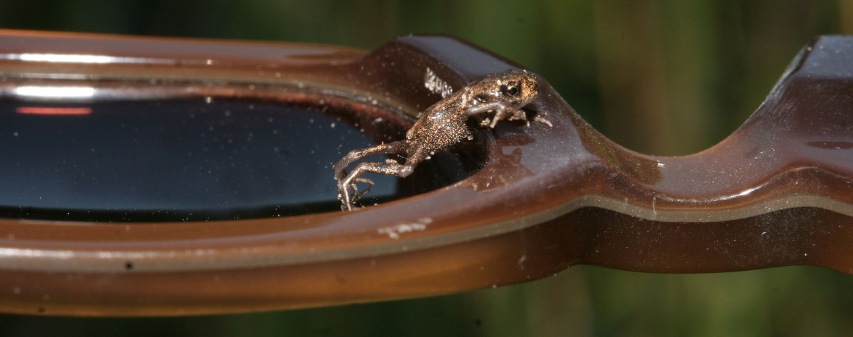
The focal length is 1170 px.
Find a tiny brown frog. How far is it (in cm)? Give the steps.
Pixel: (443, 128)
Edge pixels: (339, 185), (535, 78)
Apparent size = √((535 - 339)² + (185 - 78)²) = 223 px
Real size ≈ 1.6 cm
Depth = focal length × real size / apparent size = 1170 × 1.6 / 223 = 8.4 cm
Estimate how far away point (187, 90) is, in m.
0.102
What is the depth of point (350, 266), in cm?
6.8
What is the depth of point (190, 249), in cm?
6.6
